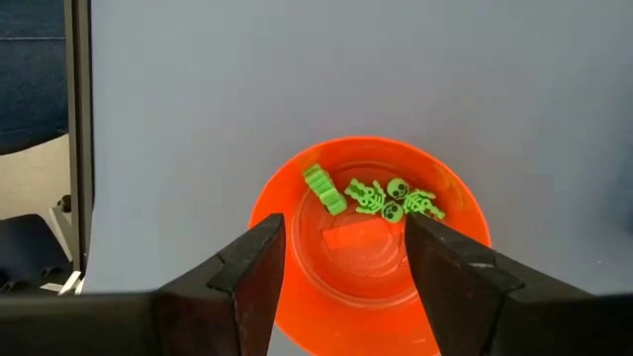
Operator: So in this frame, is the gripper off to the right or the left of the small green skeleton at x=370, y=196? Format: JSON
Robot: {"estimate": "left"}
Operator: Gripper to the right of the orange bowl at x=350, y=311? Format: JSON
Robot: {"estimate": false}
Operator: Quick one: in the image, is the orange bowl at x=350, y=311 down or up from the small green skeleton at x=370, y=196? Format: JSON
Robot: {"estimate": "down"}
